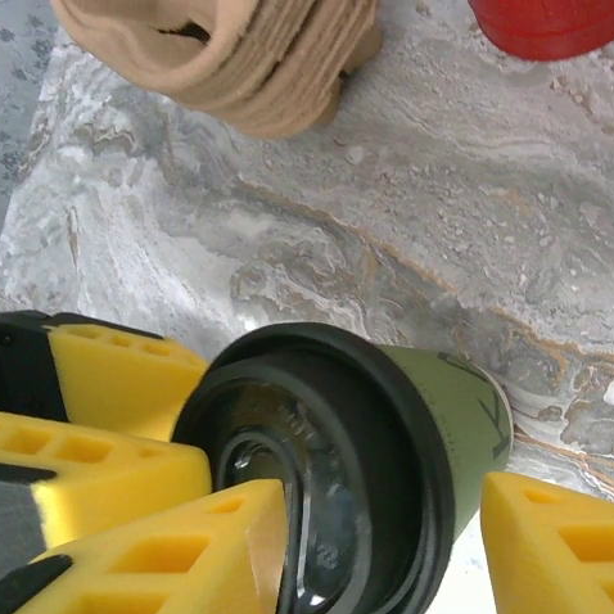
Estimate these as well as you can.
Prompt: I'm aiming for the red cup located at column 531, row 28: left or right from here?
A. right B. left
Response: A. right

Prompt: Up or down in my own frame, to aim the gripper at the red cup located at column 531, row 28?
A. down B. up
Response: B. up

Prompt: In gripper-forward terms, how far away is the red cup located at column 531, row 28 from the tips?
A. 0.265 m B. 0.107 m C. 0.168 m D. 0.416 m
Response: C. 0.168 m

